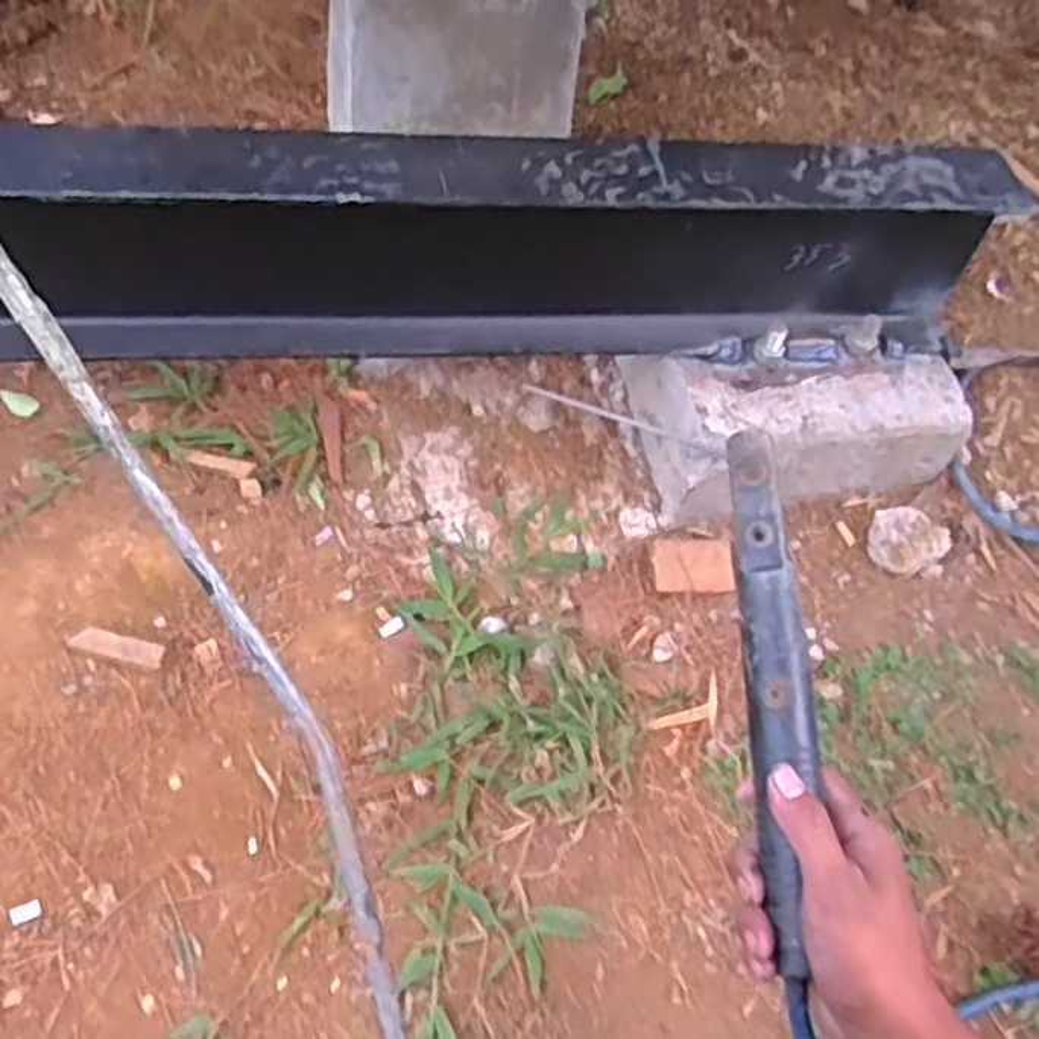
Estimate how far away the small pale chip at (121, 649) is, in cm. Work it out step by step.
Endpoints: (67, 638), (162, 663)
True span ≈ 7.6 cm
Span in pixels = sqrt((162 - 67)^2 + (663 - 638)^2) = 98 px
Focal length ≈ 1010 px
Distance = focal length * true span / span in pixels = 1010 * 7.6 / 98 = 78.3 cm
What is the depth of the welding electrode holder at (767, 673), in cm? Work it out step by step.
Endpoints: (756, 432), (805, 981)
True span ≈ 29.0 cm
Span in pixels = sqrt((805 - 756)^2 + (981 - 432)^2) = 551 px
Distance = focal length * true span / span in pixels = 1010 * 29.0 / 551 = 53.2 cm
